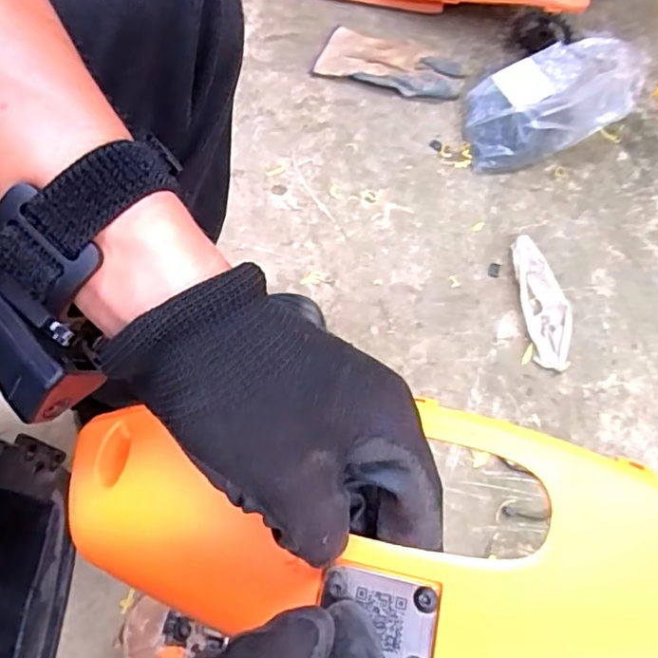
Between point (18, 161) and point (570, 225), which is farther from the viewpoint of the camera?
point (570, 225)

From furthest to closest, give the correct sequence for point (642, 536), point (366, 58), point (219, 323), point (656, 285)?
point (366, 58) > point (656, 285) > point (642, 536) > point (219, 323)

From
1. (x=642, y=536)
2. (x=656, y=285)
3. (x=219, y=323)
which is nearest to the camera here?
(x=219, y=323)

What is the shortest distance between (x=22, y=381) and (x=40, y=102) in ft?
0.318

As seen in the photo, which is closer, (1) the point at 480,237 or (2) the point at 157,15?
(2) the point at 157,15

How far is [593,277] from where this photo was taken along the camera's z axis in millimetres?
705

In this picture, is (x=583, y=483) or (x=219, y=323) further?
(x=583, y=483)

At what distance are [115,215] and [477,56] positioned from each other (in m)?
0.787

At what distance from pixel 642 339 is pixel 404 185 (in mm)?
338

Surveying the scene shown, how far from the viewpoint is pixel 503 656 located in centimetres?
22.0

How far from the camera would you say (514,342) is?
2.191 ft

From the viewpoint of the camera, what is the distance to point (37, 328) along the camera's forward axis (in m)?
0.207

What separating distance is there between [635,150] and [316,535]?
30.83 inches

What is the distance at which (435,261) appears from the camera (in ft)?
2.311

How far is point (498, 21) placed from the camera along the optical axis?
0.831 metres

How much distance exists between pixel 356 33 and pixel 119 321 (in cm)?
76.6

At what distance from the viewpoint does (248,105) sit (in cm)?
77.6

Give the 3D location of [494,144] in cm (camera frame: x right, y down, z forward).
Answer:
(20.9, -23.4, 72.7)

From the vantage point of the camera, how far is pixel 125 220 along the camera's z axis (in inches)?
6.96

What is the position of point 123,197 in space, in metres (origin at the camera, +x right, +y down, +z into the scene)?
(-0.064, -0.041, 0.178)

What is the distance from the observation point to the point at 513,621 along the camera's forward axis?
0.222 meters

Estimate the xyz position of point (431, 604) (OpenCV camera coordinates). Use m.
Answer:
(0.039, 0.104, 0.220)

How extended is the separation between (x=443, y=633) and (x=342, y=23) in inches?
32.64
